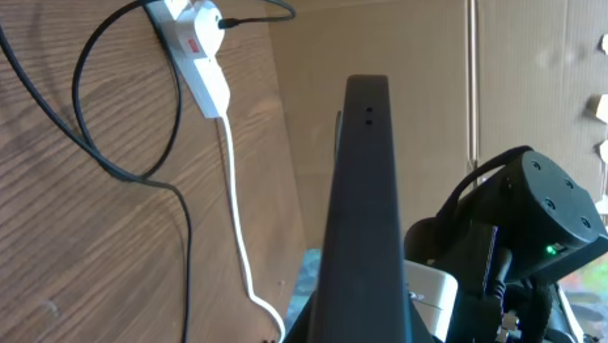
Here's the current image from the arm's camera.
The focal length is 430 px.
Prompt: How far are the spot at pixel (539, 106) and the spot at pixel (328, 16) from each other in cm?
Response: 50.5

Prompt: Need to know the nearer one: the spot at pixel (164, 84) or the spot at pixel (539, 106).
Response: spot at pixel (164, 84)

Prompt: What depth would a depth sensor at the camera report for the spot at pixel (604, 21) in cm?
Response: 81.1

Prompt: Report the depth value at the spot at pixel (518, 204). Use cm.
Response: 20.7

